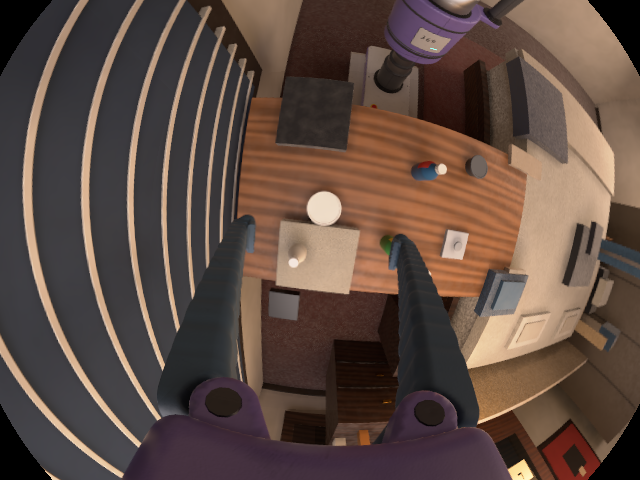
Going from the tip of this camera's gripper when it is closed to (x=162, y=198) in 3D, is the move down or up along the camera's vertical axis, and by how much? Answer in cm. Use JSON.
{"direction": "up", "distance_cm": 9.1}

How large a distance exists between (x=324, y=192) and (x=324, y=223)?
0.104 meters

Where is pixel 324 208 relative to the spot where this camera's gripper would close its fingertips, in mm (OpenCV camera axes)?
(10, -104, 408)

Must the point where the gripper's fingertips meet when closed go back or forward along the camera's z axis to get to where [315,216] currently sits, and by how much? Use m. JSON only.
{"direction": "forward", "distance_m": 0.415}

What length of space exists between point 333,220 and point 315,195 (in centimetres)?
10.2

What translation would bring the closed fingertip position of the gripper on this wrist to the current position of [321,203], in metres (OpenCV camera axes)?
(0.000, -0.120, 0.405)

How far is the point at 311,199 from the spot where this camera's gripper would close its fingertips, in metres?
0.424

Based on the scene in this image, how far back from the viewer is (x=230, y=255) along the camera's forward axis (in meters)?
0.150

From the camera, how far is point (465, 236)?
0.751 metres

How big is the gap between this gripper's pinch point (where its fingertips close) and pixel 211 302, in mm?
224

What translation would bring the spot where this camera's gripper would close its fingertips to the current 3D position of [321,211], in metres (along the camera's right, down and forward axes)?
(0.000, -0.094, 0.411)

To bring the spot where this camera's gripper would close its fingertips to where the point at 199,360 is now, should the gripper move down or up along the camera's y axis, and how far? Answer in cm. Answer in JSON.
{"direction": "down", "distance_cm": 3.8}

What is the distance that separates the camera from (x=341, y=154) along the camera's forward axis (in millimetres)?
713

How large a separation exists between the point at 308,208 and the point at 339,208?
0.337 ft

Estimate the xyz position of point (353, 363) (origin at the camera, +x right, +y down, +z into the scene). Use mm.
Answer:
(260, 960, 1483)

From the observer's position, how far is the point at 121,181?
254 mm

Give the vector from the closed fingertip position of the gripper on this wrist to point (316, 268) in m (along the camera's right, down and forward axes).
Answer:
(-0.017, 0.100, 0.451)

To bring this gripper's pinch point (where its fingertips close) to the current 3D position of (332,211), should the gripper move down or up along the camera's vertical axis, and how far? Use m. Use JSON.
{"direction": "up", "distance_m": 0.094}

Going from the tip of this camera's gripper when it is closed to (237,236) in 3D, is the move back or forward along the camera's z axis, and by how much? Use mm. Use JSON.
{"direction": "back", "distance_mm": 99}

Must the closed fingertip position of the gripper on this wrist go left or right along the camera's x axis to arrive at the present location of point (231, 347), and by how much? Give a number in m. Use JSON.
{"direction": "left", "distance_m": 0.038}
